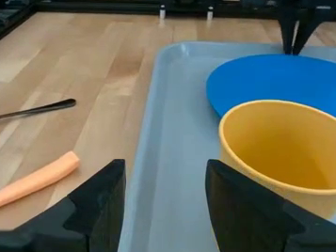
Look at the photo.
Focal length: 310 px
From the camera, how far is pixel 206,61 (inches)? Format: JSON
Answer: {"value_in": 19.9}
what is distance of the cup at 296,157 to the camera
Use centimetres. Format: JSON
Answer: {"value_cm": 21.9}
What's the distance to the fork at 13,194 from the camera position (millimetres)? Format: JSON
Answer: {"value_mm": 253}
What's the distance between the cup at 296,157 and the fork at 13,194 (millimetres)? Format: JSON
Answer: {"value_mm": 228}
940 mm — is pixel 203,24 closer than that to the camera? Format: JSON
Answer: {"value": true}
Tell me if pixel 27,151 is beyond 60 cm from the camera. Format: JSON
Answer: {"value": false}
